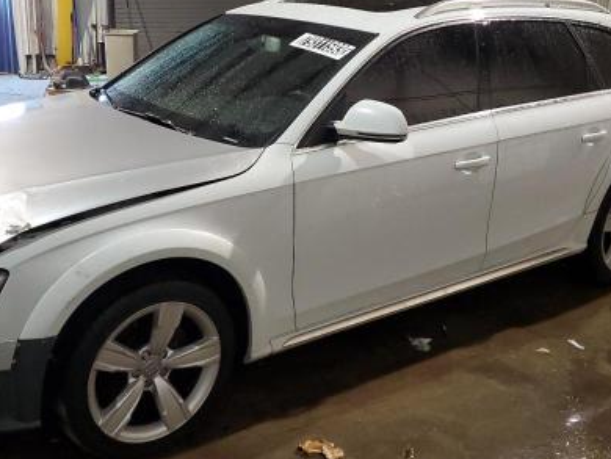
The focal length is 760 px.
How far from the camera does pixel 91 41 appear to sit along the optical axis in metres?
11.5

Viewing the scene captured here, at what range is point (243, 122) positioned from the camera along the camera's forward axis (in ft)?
9.39

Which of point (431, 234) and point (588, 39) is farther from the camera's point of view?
point (588, 39)

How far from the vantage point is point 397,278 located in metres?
3.14

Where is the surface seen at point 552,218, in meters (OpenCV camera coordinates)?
(1.17, -0.05, 3.68)

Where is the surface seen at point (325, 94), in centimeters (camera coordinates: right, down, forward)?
(7, -50, 283)

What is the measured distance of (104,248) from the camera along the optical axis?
7.54 feet

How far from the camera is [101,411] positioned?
2495mm

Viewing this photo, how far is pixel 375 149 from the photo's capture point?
114 inches

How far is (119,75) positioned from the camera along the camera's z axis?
12.2ft

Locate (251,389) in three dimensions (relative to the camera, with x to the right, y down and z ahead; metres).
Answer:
(-0.23, 0.66, 3.16)

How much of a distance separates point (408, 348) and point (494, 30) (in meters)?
1.50

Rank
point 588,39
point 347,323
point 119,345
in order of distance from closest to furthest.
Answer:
point 119,345 → point 347,323 → point 588,39

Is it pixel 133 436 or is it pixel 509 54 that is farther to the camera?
pixel 509 54

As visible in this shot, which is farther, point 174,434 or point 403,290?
point 403,290

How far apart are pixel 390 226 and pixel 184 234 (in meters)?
0.92

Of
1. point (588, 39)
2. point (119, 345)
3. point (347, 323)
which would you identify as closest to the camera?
point (119, 345)

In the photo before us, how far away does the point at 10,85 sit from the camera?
10303mm

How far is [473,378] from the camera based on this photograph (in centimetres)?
335

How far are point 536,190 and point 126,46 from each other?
7.40m

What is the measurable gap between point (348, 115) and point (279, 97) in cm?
34

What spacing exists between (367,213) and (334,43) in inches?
28.3

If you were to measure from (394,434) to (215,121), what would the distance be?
4.51 feet
